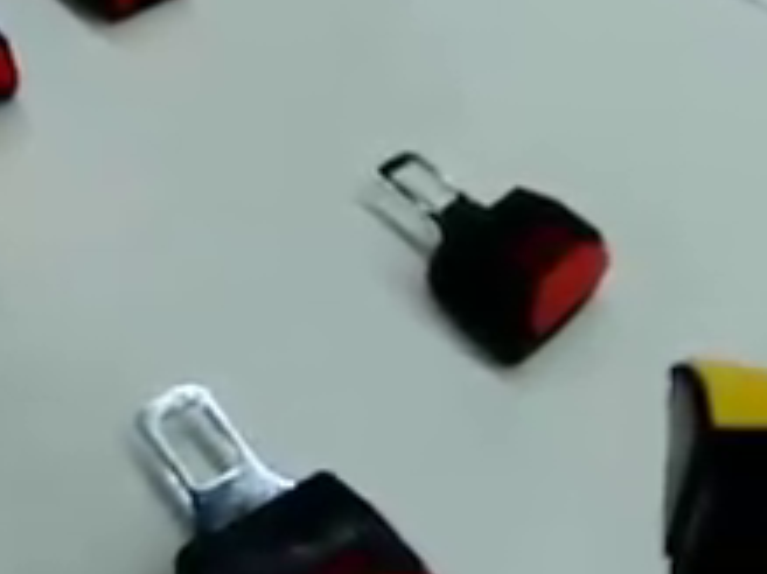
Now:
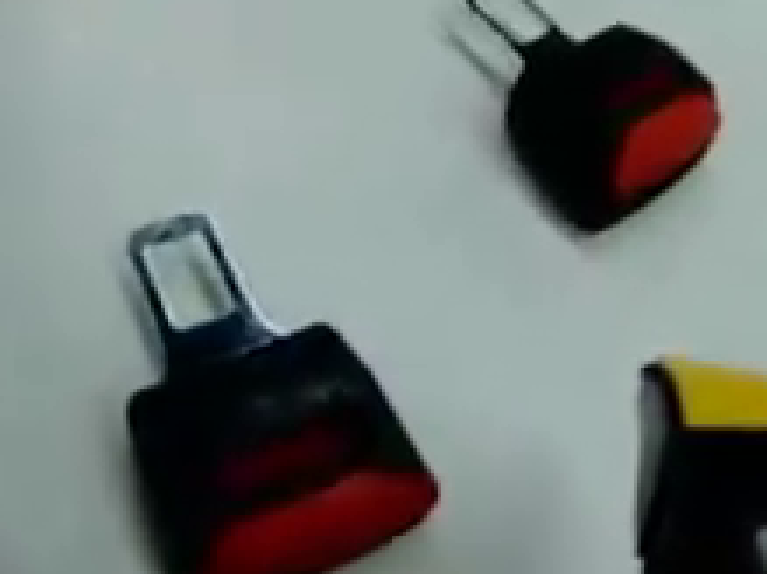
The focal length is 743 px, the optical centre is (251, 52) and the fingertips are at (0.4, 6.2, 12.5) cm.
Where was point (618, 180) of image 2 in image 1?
[533, 324]
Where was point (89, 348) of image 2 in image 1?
[118, 516]
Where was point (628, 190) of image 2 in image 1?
[541, 330]
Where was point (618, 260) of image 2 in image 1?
[537, 386]
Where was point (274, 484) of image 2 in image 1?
out of view
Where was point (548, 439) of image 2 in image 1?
[508, 535]
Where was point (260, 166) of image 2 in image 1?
[229, 337]
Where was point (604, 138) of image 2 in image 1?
[520, 291]
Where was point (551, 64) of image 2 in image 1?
[465, 230]
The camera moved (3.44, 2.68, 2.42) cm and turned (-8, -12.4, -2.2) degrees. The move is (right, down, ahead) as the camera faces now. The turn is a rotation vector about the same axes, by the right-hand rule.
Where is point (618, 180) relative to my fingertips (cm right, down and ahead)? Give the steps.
Match in image 1: (533, 324)
Lens distortion: large, but it mostly cancels out here
Without the rotation = (533, 324) rotated by (8, 12.4, 2.2) degrees = (709, 249)
Parallax in x = 709 - 618 = 91 px
Pixels from centre = 709 - 251 = 458 px
Depth = (focal length * move right - pixels from centre * move ahead) / parallax = (743 * 3.44 - 458 * 2.42) / 91 = (2555.92 - 1108.36) / 91 = 1447.56 / 91 = 15.9 cm
Right of the camera ~ 8.7 cm
Down from the camera ~ 3.0 cm
From the fingertips = (right, down, depth) - fingertips = (8.7, 3.0, 15.9) - (0.4, 6.2, 12.5) = (8.3, -3.2, 3.4) cm
Between the fingers? no
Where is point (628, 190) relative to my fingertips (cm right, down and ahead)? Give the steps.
Match in image 1: (541, 330)
Lens distortion: large, but it mostly cancels out here
Without the rotation = (541, 330) rotated by (8, 12.4, 2.2) degrees = (718, 256)
Parallax in x = 718 - 628 = 90 px
Pixels from centre = 718 - 251 = 467 px
Depth = (focal length * move right - pixels from centre * move ahead) / parallax = (743 * 3.44 - 467 * 2.42) / 90 = (2555.92 - 1130.14) / 90 = 1425.78 / 90 = 15.8 cm
Right of the camera ~ 8.9 cm
Down from the camera ~ 3.3 cm
From the fingertips = (right, down, depth) - fingertips = (8.9, 3.3, 15.8) - (0.4, 6.2, 12.5) = (8.5, -2.9, 3.3) cm
Between the fingers? no
